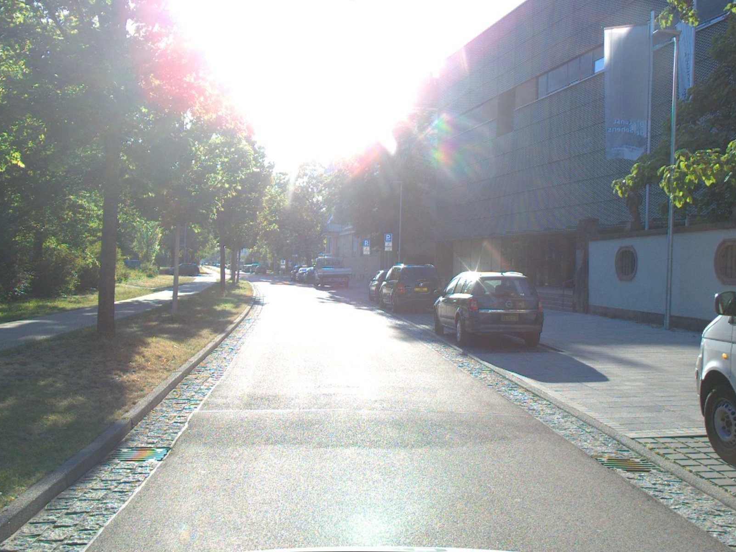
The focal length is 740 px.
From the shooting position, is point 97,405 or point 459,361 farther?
point 459,361

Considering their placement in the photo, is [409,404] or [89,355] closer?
[409,404]

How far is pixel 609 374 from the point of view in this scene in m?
11.5

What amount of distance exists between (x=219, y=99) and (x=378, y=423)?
7604 mm

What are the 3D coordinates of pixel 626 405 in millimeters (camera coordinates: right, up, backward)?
(3136, -1494, -9095)

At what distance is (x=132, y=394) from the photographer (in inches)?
341

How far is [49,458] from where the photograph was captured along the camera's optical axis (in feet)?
19.0

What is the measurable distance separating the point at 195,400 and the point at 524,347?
337 inches

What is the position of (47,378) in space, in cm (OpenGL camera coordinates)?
(-388, -119, -890)

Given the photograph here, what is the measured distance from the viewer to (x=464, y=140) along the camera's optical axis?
48.0 meters

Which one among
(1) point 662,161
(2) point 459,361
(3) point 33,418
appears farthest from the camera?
(1) point 662,161

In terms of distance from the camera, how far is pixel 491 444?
23.0ft

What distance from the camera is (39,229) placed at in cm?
2642

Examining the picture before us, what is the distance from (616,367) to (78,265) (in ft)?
75.7

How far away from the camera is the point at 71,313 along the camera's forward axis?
19.0 m

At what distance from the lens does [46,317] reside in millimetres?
17911

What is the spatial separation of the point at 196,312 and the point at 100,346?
11144mm

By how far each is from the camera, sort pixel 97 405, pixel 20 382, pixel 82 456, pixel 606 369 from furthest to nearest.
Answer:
pixel 606 369
pixel 20 382
pixel 97 405
pixel 82 456

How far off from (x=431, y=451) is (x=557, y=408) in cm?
302

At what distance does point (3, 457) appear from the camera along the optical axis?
5709 mm

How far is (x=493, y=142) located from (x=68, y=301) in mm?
27795

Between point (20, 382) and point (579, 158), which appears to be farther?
point (579, 158)

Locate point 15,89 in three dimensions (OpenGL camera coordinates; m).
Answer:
(-5.09, 2.58, -10.60)
